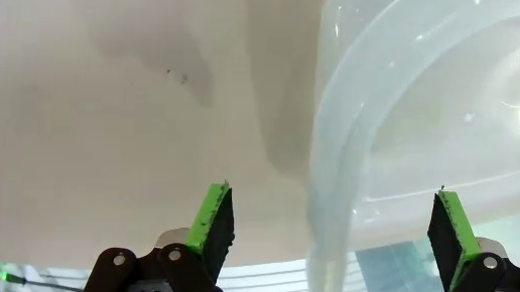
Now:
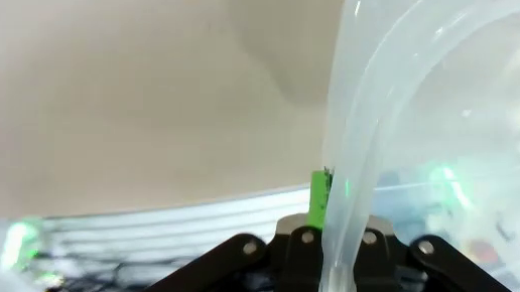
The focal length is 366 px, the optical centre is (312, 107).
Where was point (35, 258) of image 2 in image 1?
[7, 280]
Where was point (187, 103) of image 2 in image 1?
[139, 172]
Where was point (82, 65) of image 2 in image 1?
[11, 118]
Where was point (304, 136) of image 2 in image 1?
[291, 213]
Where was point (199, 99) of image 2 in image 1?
[153, 168]
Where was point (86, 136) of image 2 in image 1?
[27, 195]
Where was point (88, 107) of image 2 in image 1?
[24, 165]
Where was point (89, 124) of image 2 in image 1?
[28, 183]
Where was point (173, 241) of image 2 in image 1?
hidden
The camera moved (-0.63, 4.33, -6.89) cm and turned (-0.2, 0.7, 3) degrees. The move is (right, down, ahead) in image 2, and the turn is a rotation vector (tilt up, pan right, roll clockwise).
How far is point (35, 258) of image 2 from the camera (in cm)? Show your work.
Match in image 1: (7, 280)
Lens distortion: too large to triangulate
Estimated depth ≈ 42.7 cm
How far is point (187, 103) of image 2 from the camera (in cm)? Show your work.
Match in image 1: (139, 172)
Lens distortion: too large to triangulate
Estimated depth ≈ 25.3 cm
